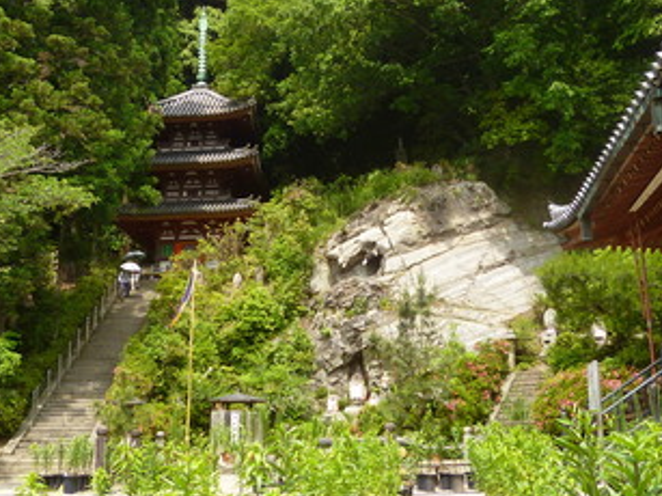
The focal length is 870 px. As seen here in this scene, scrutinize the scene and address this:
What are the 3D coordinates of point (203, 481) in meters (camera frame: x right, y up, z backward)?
(-0.75, -1.36, -5.08)

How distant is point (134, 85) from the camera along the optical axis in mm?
24002

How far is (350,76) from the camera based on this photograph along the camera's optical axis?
1095 inches

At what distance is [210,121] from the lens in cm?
3369

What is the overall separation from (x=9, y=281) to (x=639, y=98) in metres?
17.8

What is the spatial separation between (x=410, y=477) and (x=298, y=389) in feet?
23.6

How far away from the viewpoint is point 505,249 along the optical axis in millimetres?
25020

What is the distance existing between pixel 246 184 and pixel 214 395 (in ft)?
48.1

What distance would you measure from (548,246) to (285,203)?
8.42 meters

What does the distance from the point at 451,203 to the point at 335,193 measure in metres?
4.63

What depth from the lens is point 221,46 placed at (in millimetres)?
35674

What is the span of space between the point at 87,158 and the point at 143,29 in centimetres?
495

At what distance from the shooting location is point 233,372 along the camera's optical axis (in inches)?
895

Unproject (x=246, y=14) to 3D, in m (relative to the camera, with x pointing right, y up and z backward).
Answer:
(-3.24, 9.00, -32.80)

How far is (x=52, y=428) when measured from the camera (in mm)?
20442

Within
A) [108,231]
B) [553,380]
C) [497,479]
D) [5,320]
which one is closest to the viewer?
[497,479]

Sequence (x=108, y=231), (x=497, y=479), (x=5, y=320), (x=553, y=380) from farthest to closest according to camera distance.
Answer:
(x=108, y=231) > (x=5, y=320) > (x=553, y=380) > (x=497, y=479)

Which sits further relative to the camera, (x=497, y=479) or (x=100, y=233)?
(x=100, y=233)

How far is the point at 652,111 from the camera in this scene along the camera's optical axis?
6.77 m

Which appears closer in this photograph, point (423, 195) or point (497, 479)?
point (497, 479)

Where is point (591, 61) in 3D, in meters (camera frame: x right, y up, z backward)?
(7.41, 5.33, -24.78)

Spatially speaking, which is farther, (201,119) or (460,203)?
(201,119)

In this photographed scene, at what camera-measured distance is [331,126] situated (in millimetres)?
28732
